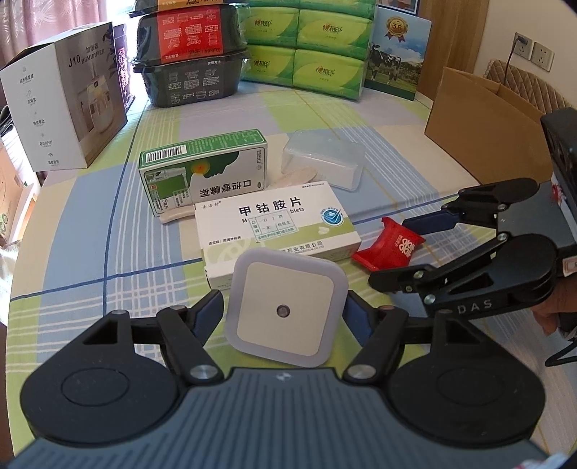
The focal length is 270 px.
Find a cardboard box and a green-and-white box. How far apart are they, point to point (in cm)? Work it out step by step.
Cardboard box: pixel (483, 124), depth ~ 27.6 cm
Green-and-white box: pixel (305, 219), depth ~ 21.3 cm
Offset across the image ~ 29.4 cm
Depth offset = 27.6 - 21.3 = 6.3 cm
Straight-line distance = sqrt(offset across the image**2 + depth offset**2) = sqrt(29.4**2 + 6.3**2) = 30.1 cm
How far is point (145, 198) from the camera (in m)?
0.252
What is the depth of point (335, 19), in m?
0.356
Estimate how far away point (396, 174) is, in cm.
30.8
